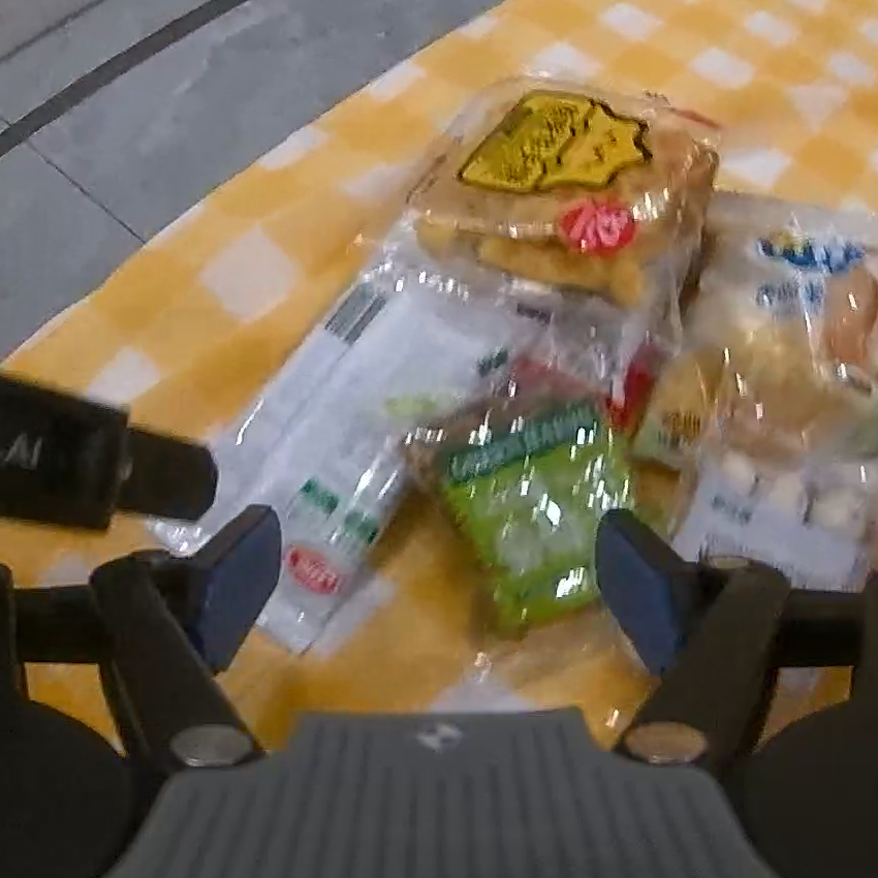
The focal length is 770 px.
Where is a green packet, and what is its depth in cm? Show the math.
Pixel: (536, 511)
Edge pixels: (507, 422), (594, 602)
Size in the image = sqrt((594 - 507)^2 + (602 - 422)^2) = 200 px
Actual size ≈ 5.4 cm
Depth = focal length * actual size / size in the image = 770 * 5.4 / 200 = 20.8 cm
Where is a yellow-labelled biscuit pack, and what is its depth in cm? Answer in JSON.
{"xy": [557, 181], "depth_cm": 22.1}
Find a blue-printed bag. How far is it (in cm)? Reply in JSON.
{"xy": [825, 305], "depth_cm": 21.1}
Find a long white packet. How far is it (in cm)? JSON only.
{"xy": [340, 439], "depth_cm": 22.0}
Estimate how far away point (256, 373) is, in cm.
24.8
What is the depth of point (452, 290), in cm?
23.4
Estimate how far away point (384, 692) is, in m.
0.191
